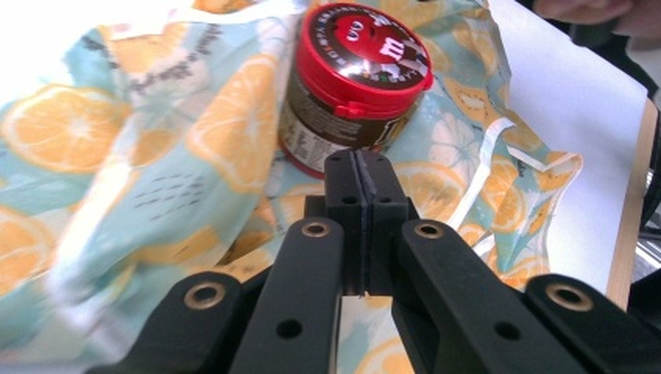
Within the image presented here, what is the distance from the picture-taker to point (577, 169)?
23.7 centimetres

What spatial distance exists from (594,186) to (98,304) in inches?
13.11

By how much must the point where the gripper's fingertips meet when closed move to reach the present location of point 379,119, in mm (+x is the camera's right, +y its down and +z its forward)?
(18, -26, 47)

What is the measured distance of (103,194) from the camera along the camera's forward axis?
10.2 cm

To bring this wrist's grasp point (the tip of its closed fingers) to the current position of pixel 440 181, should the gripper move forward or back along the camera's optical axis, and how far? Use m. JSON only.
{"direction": "forward", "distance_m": 0.044}

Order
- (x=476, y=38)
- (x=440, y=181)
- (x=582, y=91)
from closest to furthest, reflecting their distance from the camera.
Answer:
(x=440, y=181), (x=476, y=38), (x=582, y=91)

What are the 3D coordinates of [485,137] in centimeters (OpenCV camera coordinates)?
(8.5, -2.7, 18.4)

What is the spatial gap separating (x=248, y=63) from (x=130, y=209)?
6.4 centimetres

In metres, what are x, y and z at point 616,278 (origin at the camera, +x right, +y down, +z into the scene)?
(0.193, 0.061, 0.226)

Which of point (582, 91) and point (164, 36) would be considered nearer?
point (164, 36)

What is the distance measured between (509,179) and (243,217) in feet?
0.47

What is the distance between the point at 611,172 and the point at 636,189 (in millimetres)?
24

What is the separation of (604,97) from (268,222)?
395mm

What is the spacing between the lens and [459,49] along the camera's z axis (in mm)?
227

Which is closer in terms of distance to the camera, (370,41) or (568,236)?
(370,41)

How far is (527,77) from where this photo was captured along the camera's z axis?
335 millimetres

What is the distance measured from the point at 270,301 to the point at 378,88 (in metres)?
0.11

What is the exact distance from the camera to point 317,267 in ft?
0.21

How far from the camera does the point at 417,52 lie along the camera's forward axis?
0.539ft

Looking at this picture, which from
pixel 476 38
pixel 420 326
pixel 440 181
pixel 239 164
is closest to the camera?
pixel 420 326

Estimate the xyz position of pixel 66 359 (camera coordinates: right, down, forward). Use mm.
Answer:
(-91, 59, 116)

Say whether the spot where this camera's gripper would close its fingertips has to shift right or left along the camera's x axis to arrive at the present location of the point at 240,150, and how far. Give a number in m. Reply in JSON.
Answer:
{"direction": "left", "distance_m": 0.035}

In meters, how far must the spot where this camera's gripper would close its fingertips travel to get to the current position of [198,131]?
0.05

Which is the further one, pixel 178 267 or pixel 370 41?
pixel 370 41

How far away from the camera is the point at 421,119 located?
16.5 centimetres

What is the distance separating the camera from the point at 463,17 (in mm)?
229

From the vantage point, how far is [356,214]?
0.271 feet
